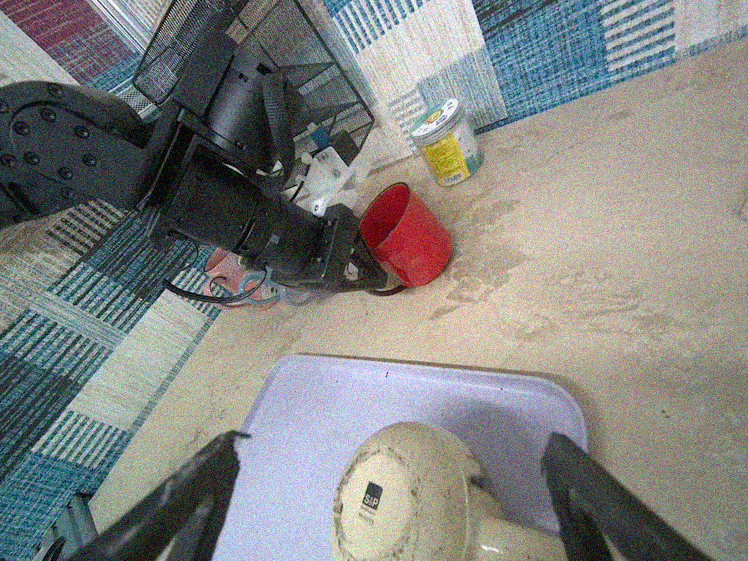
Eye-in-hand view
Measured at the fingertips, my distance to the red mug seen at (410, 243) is 25.7 centimetres.
